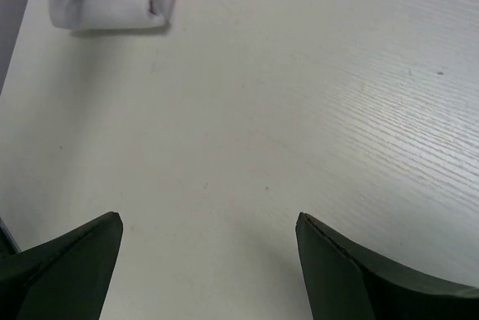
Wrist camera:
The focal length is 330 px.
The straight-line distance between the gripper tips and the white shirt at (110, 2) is 0.347 m.
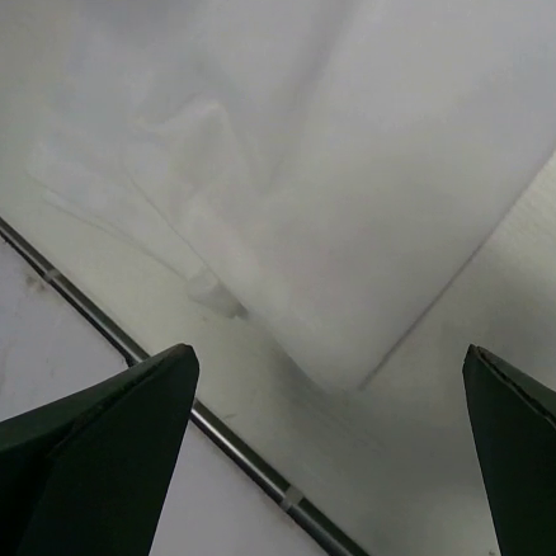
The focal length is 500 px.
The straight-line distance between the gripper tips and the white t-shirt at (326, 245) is 0.058 m.
